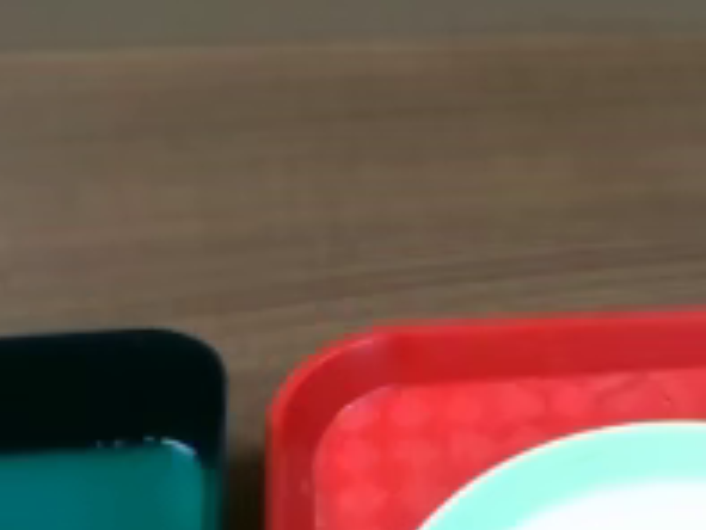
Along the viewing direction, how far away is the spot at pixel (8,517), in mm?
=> 341
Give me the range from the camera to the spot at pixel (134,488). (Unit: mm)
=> 348
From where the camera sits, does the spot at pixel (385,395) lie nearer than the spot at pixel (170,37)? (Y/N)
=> Y
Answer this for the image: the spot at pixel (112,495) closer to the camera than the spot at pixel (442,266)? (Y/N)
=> Y
